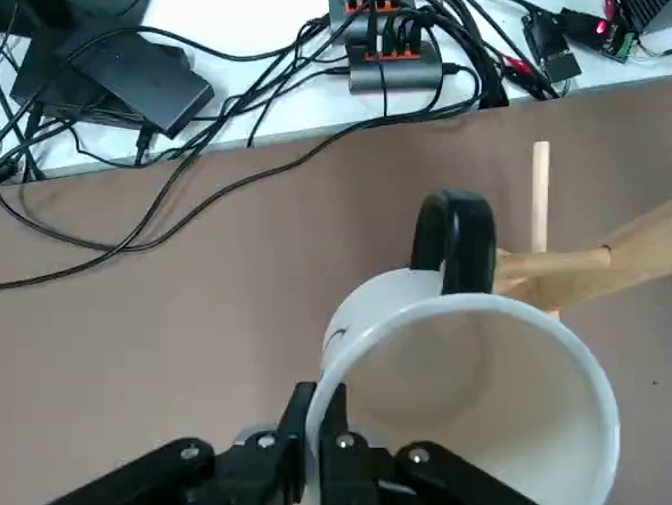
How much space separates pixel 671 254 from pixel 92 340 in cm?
41.8

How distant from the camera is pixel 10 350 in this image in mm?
388

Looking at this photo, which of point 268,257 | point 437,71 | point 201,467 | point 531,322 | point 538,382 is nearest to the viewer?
point 201,467

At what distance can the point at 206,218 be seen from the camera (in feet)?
1.395

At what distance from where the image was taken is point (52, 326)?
394mm

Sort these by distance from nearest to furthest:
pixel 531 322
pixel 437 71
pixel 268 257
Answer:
pixel 531 322
pixel 268 257
pixel 437 71

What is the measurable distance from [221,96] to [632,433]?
1.649ft

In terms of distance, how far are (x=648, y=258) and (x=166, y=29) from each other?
50.8cm

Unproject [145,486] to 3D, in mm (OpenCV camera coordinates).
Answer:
(-40, 49, 92)

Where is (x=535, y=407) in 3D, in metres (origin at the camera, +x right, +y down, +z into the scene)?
(0.074, 0.057, 0.159)

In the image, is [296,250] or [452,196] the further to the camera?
[296,250]

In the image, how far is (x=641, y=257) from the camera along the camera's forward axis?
16.7cm

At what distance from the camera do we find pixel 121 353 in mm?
388

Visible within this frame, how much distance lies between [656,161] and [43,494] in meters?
0.644

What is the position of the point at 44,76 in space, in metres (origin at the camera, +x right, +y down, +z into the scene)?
(-0.282, -0.170, 0.435)

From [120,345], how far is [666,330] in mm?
497

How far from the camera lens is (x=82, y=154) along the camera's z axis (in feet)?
1.456

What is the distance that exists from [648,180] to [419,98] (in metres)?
0.247

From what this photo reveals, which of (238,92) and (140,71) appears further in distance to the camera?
(238,92)

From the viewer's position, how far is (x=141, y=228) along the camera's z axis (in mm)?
419

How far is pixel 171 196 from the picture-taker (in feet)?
1.413

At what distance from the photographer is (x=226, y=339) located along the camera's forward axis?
393 mm

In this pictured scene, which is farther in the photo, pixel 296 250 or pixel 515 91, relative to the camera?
pixel 515 91
